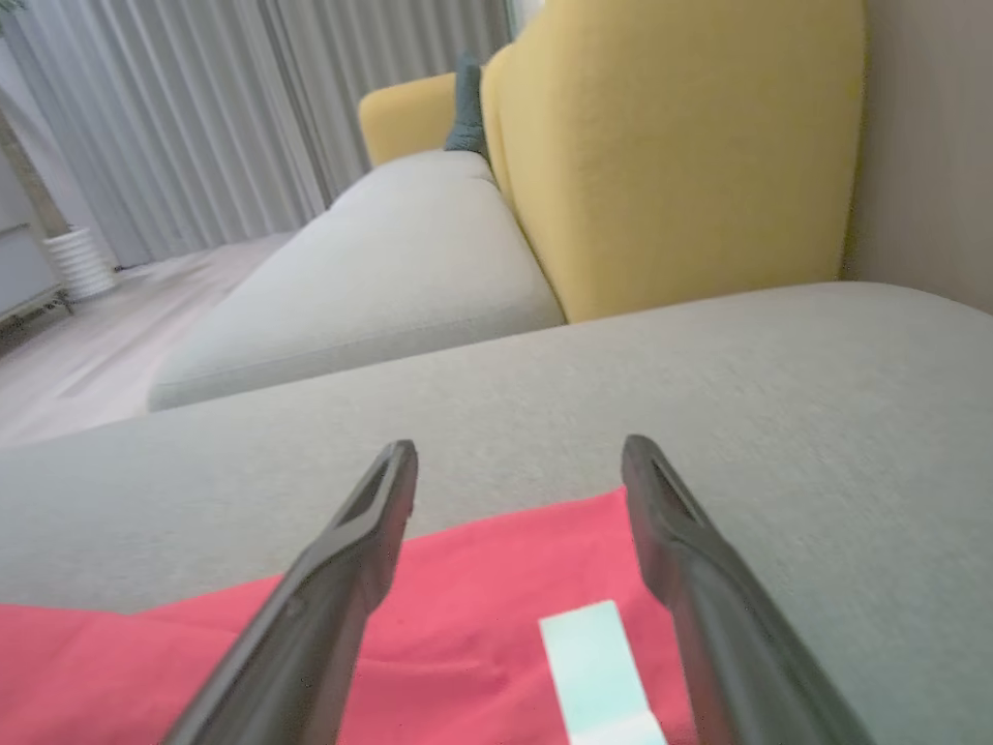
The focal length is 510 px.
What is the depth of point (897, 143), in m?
0.488
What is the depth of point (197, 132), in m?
3.276
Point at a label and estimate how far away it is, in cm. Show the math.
Pixel: (596, 661)
Edges: (557, 696), (637, 671)
Apparent span = √((637 − 557)² + (696 − 671)²) = 84 px
Physical span ≈ 2.6 cm
Depth = focal length × physical span / apparent span = 510 × 2.6 / 84 = 15.8 cm
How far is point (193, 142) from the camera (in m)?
3.300
